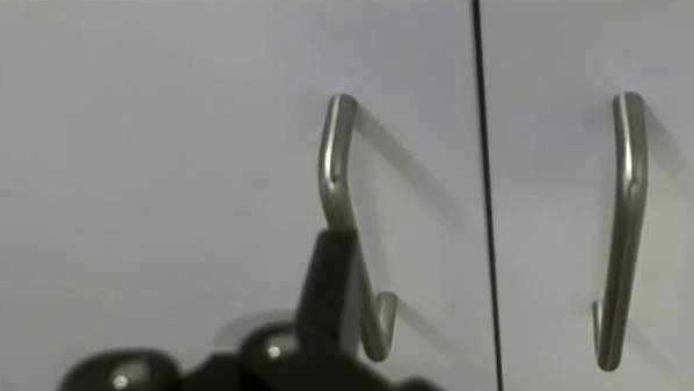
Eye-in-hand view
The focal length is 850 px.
Prompt: What's the extra depth of the point at (603, 382) beyond the point at (560, 167)?
1. 87 mm
2. 145 mm
Response: 1

Prompt: Does the point at (559, 20) lie beyond 390 mm of the camera?
1. Yes
2. No
Response: 2

Prompt: Measure how far the point at (603, 382) and the point at (491, 200) are from each other.
1. 459 mm
2. 115 mm
3. 229 mm
Response: 2

Prompt: What depth does the camera see the point at (689, 114) at?
1. 487 mm
2. 225 mm
Response: 2

Prompt: What distance is the point at (641, 113) from the camera at?
1. 438 mm
2. 223 mm
Response: 2

Prompt: The point at (641, 113) from the point at (689, 114), distance? Give it in millimeters.
Response: 15 mm

Prompt: Depth of the point at (491, 200) from the viewer?
1. 141 mm
2. 271 mm
Response: 2

